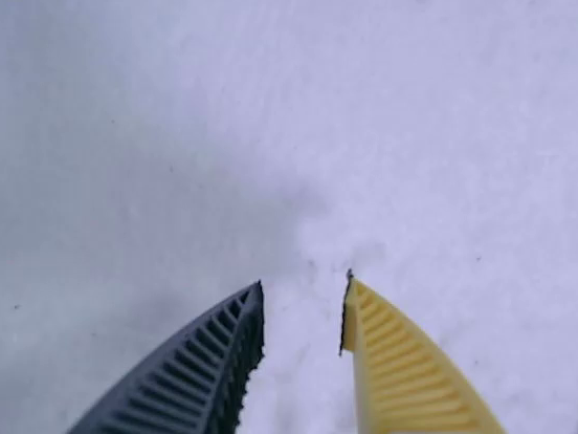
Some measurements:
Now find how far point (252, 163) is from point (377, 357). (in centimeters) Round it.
8 cm
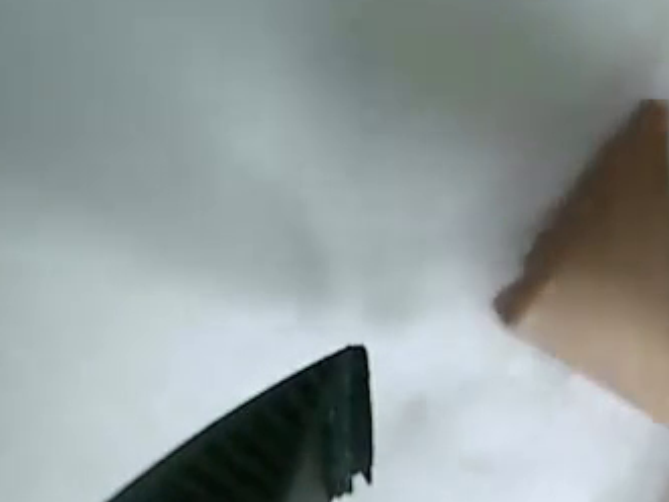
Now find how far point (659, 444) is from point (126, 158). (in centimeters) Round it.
9 cm
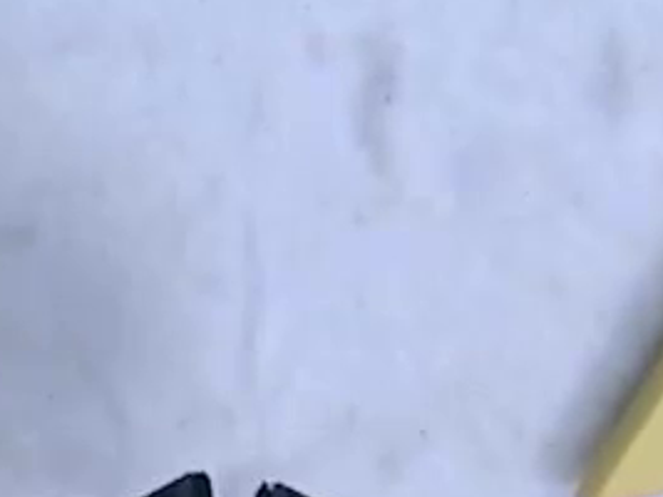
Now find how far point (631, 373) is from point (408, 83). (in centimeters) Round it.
5 cm
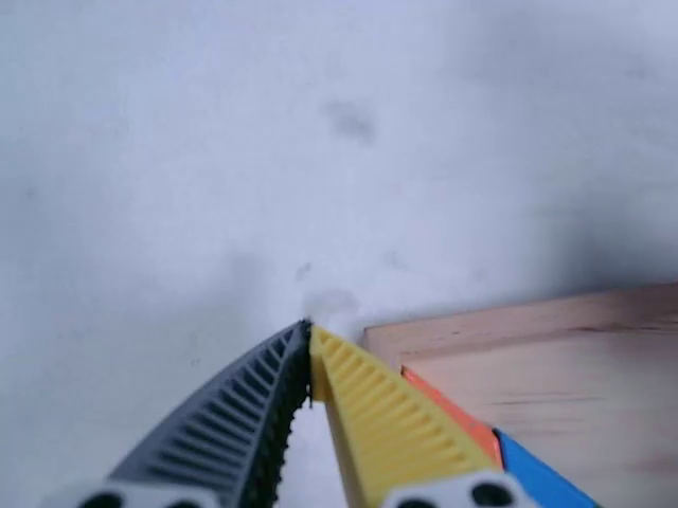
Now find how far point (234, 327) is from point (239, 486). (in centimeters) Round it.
9 cm
